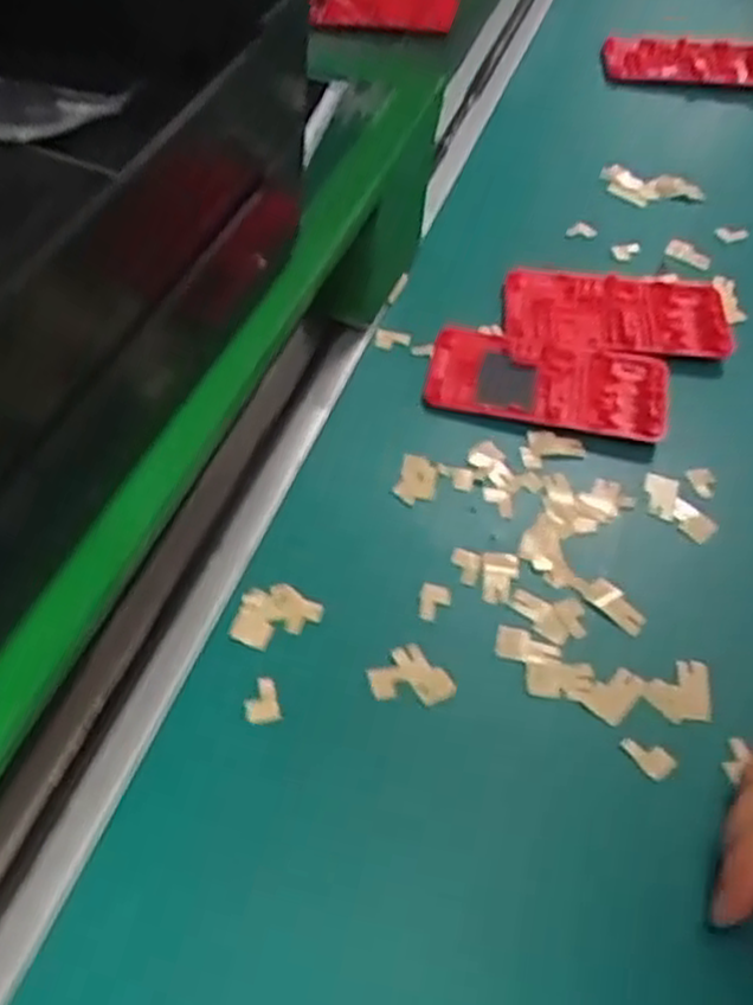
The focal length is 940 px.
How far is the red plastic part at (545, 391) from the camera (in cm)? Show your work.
Endpoints: (427, 366), (668, 404)
Real size ≈ 13.0 cm
Size in pixels = √((668 − 427)² + (404 − 366)²) = 244 px
Distance = focal length × real size ÷ size in pixels = 940 × 13.0 ÷ 244 = 50.1 cm
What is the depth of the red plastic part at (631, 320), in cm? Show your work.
Endpoints: (501, 307), (732, 327)
Real size ≈ 13.1 cm
Size in pixels = √((732 − 501)² + (327 − 307)²) = 232 px
Distance = focal length × real size ÷ size in pixels = 940 × 13.1 ÷ 232 = 53.1 cm
